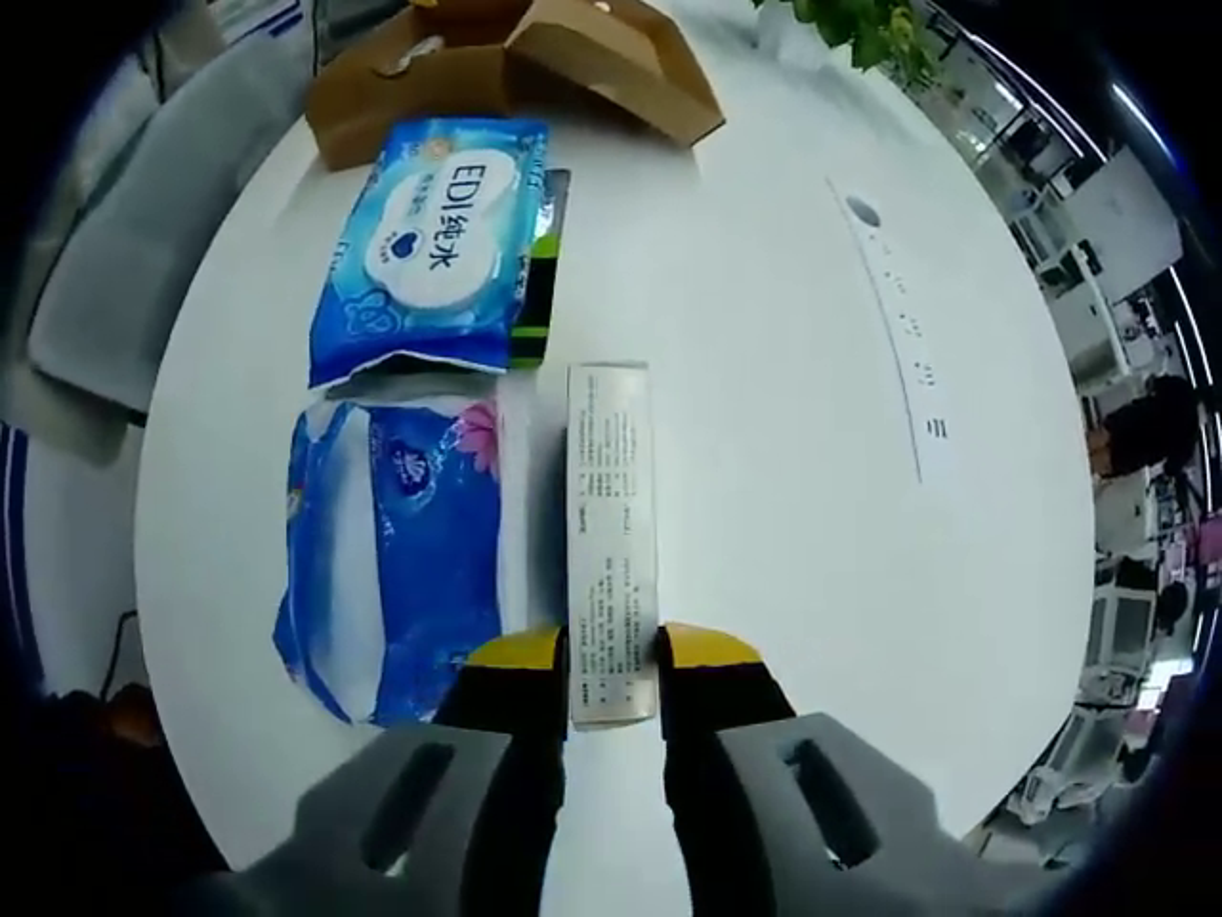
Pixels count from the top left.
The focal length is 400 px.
> For my lab report, what is the width of the long white carton @ (611, 526)?
27 mm.
> Report the depth value at the long white carton @ (611, 526).
122 mm.
> what depth is the blue soft pack @ (392, 553) at
110 mm.
